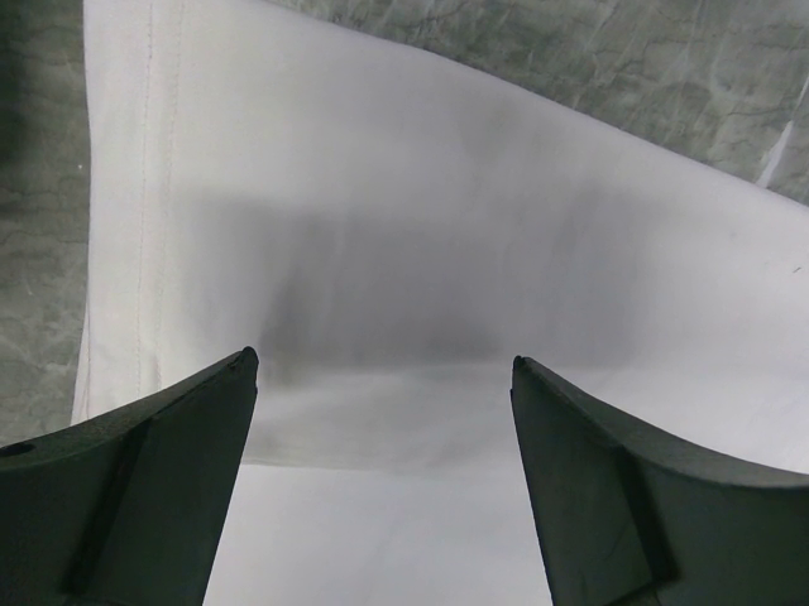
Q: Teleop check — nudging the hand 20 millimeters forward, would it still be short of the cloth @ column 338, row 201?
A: Yes
